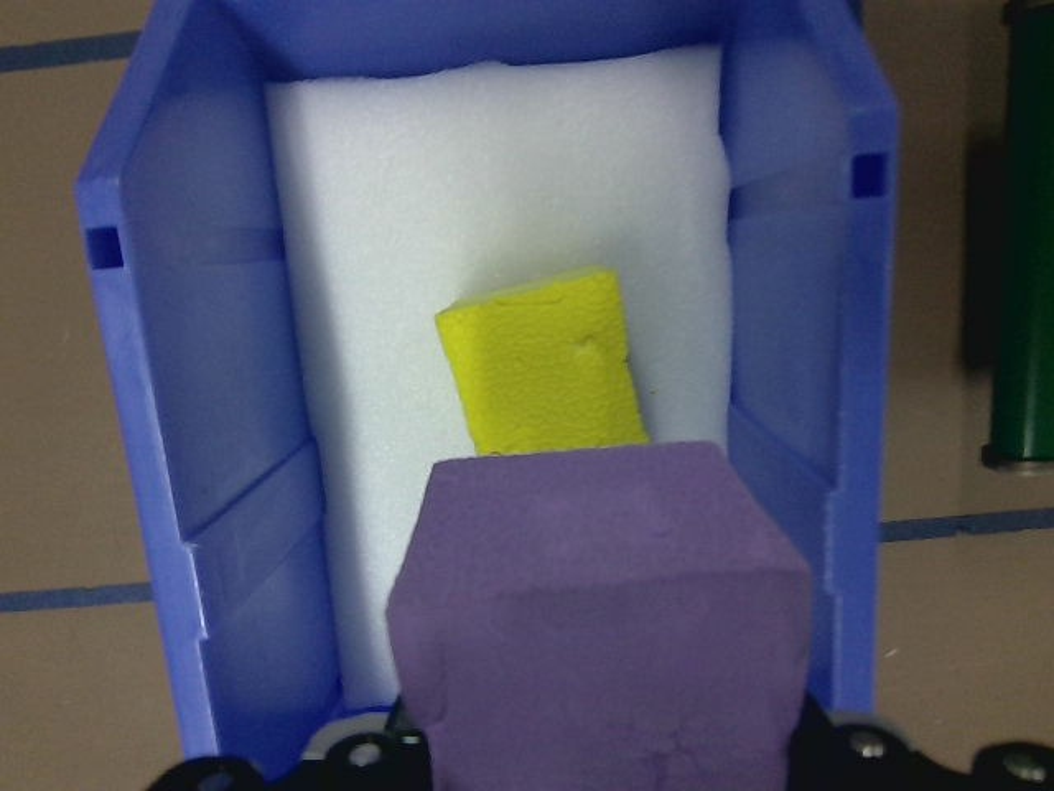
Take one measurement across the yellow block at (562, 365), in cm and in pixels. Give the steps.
Actual span ≈ 5.6 cm
Endpoints: (456, 385), (628, 353)
Span in pixels = √((628 − 456)² + (385 − 353)²) = 175 px
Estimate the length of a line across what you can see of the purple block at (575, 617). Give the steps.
Actual span ≈ 5.9 cm
Endpoints: (387, 617), (809, 617)
Span in pixels = 809 − 387 = 422 px
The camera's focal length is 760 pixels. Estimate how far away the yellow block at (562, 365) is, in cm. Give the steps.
Distance = focal length × actual span / span in pixels = 760 × 5.6 / 175 = 24.3 cm
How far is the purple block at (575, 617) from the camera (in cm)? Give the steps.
Distance = focal length × actual span / span in pixels = 760 × 5.9 / 422 = 10.6 cm
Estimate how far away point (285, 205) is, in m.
0.294
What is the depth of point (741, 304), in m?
0.284
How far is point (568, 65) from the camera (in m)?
0.283
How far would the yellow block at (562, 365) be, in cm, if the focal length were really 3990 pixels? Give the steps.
Distance = focal length × actual span / span in pixels = 3990 × 5.6 / 175 = 127.7 cm
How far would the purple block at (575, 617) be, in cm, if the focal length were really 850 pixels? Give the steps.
Distance = focal length × actual span / span in pixels = 850 × 5.9 / 422 = 11.9 cm
